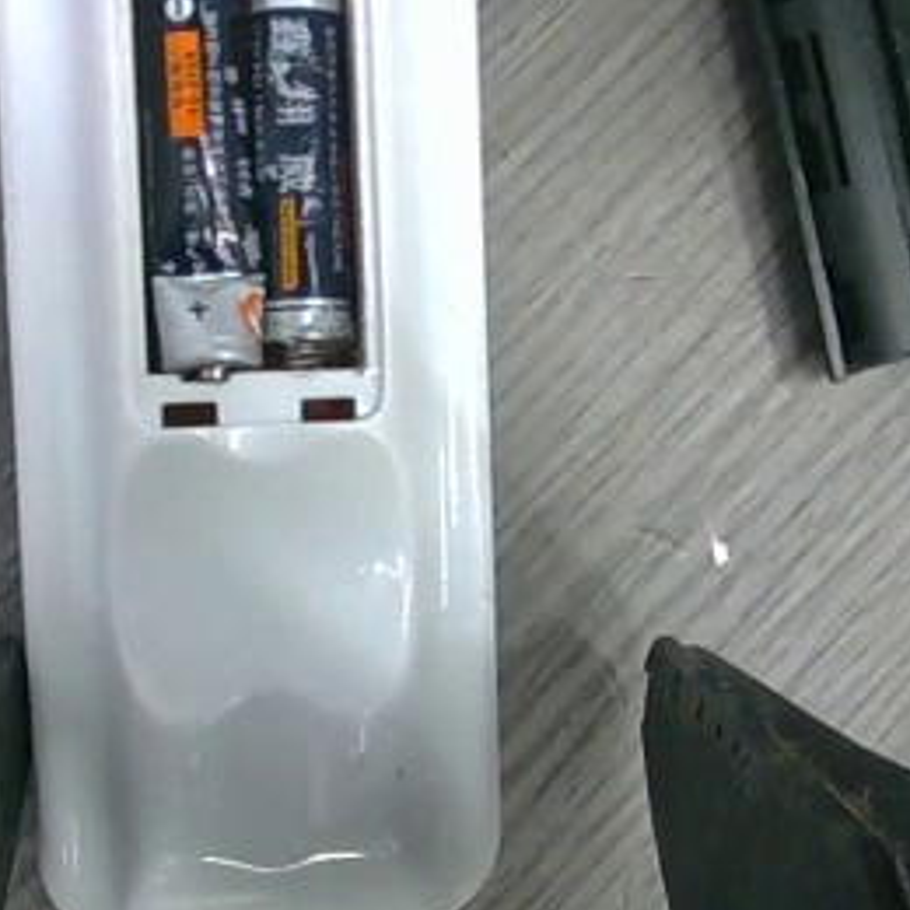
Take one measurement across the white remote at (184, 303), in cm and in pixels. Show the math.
True size ≈ 4.7 cm
Endpoints: (8, 309), (483, 293)
Size in pixels = √((483 - 8)² + (309 - 293)²) = 475 px
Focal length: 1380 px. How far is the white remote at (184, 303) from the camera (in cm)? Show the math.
Depth = focal length · true size / size in pixels = 1380 · 4.7 / 475 = 13.7 cm
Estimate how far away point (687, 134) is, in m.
0.16
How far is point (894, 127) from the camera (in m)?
0.15
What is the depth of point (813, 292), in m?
0.16
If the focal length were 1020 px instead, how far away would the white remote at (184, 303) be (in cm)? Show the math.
Depth = focal length · true size / size in pixels = 1020 · 4.7 / 475 = 10.1 cm
